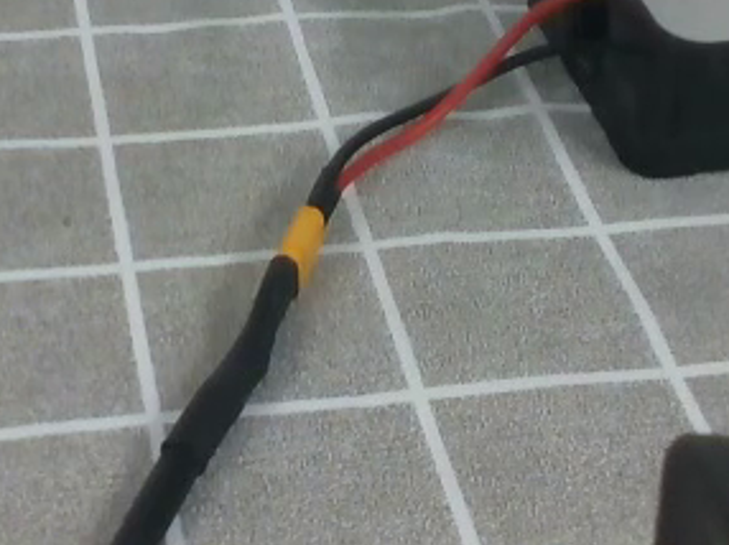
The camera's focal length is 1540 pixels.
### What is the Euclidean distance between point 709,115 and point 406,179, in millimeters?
63

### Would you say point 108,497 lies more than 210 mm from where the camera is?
Yes.

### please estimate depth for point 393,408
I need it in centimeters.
28

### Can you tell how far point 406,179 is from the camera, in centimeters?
33

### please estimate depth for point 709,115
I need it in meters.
0.33

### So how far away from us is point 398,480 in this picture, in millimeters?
272

